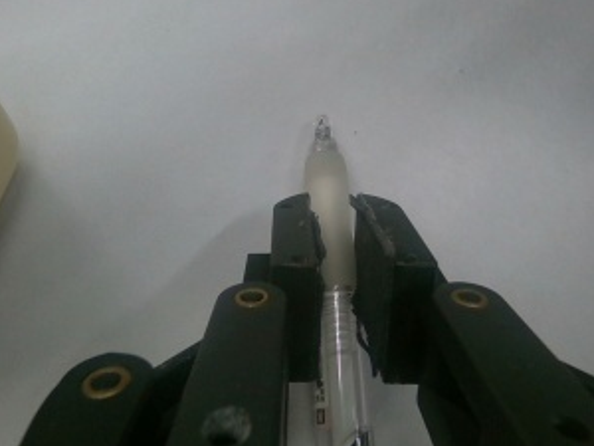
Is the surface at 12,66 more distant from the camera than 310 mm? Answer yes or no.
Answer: No
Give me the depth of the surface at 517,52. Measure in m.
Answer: 0.156 m
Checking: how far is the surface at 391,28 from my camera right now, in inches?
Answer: 6.2 in
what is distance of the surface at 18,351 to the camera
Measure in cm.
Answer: 9.6 cm
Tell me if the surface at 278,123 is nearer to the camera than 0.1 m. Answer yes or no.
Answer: No
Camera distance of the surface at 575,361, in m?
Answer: 0.105 m
